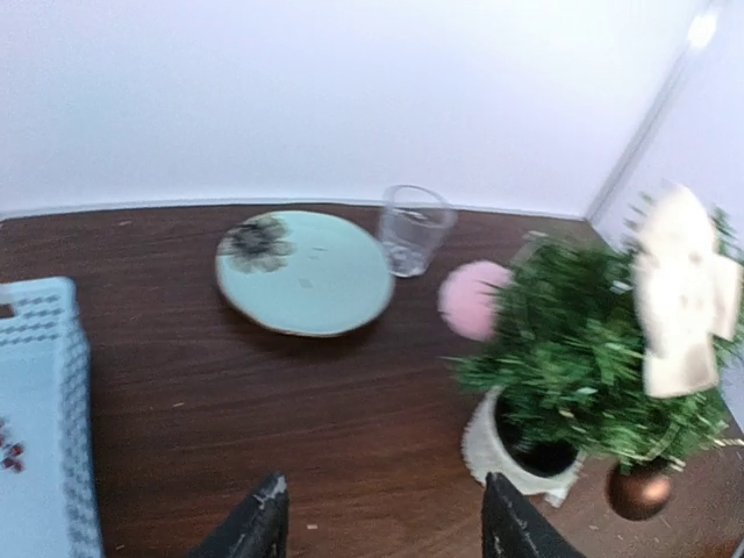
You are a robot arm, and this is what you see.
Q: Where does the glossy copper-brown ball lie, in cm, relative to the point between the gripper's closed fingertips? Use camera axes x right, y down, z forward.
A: (15.8, 7.2, 9.0)
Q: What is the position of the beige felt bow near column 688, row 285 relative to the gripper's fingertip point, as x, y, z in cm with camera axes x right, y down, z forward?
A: (14.1, -5.6, 5.0)
